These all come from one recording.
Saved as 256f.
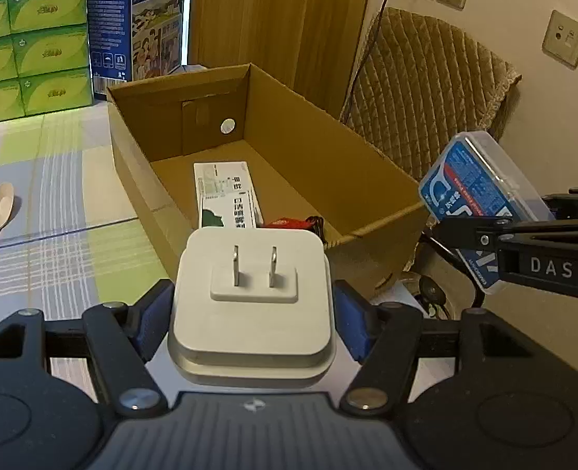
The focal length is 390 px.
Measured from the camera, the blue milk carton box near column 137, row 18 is 548mm away.
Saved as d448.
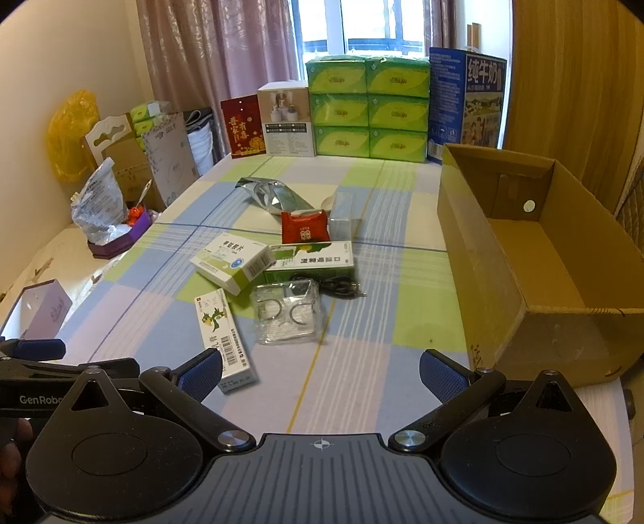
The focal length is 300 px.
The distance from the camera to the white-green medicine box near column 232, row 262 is 364mm.
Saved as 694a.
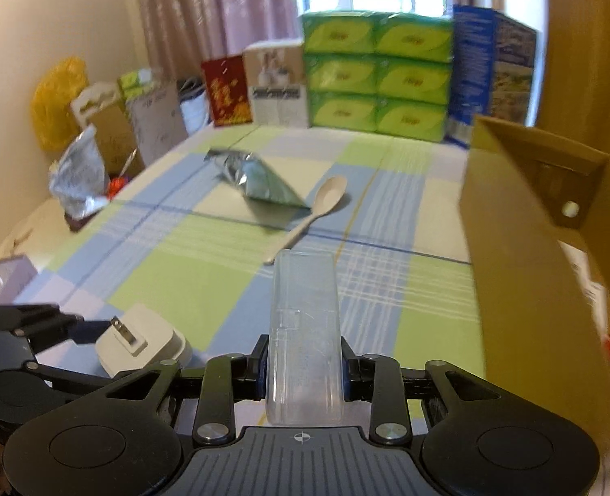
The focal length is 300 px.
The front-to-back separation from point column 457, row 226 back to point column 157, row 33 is 1061mm.
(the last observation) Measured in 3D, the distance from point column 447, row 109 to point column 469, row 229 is 314mm.
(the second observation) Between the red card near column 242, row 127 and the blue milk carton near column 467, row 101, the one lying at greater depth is the red card.
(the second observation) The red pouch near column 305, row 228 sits 403mm from the camera.
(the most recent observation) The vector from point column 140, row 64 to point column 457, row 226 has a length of 2166mm.
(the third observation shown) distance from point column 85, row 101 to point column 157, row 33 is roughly 733mm
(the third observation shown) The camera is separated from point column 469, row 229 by 301mm.
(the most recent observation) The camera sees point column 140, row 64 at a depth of 1568mm.
